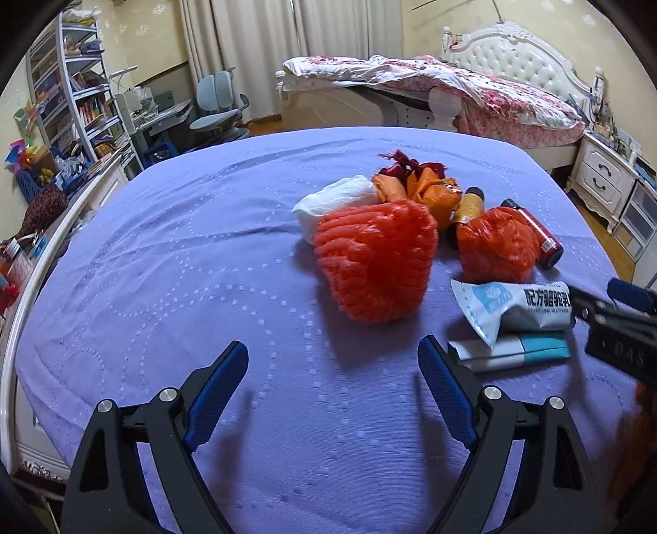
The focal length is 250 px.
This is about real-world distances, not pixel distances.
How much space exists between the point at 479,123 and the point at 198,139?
2557 millimetres

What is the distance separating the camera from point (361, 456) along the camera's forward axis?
0.095 meters

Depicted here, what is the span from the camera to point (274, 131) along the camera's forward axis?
84.22 inches

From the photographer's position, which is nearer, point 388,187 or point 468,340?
point 468,340

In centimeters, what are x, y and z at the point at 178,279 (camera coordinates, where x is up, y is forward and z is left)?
(-0.2, 17.8, 12.3)

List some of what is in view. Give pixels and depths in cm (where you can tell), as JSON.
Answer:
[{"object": "red can", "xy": [538, 234]}, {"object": "crumpled orange plastic bag", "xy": [497, 245], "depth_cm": 12.1}, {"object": "black cap", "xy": [474, 191], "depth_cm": 18.4}, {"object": "orange foam net", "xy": [376, 263]}, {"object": "dark red scrap", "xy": [400, 162], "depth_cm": 21.0}, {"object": "white milk powder packet", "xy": [509, 306], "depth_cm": 10.6}]

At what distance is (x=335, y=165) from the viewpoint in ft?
0.881

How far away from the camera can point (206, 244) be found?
0.201 m

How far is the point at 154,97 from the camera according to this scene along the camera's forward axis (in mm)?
1591

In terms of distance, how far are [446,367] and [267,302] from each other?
0.112m

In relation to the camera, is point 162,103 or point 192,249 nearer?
point 192,249

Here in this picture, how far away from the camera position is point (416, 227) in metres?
0.107

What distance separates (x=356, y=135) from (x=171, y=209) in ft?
0.895

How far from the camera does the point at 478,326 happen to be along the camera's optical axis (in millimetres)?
107

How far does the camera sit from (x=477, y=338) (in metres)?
0.124

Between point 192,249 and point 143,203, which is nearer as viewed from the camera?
point 192,249

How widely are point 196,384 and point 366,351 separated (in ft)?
0.285

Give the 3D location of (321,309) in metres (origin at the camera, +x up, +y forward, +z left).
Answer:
(-0.020, 0.150, 0.005)
